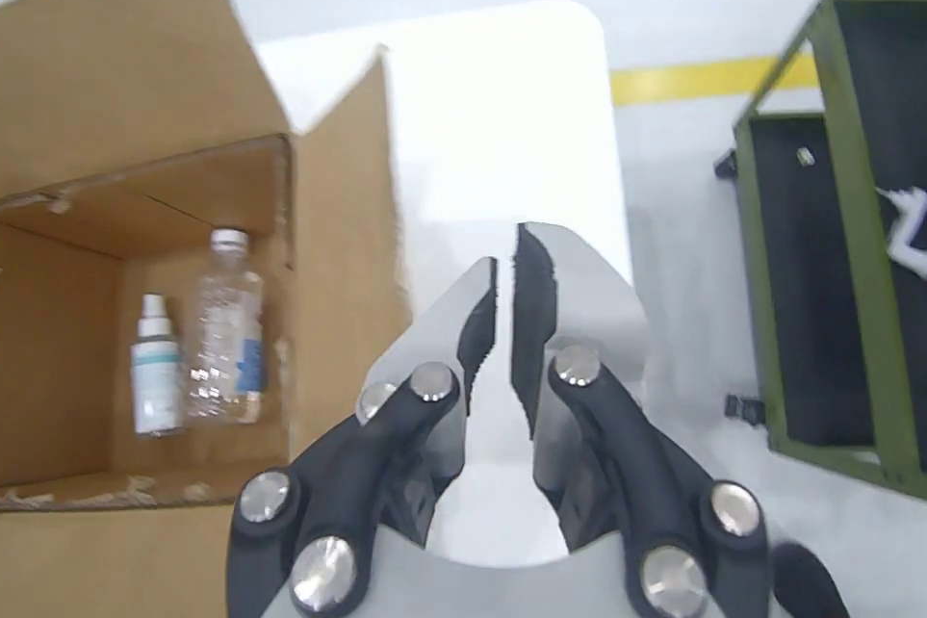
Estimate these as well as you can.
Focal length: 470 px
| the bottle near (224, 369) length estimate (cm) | 17.8 |
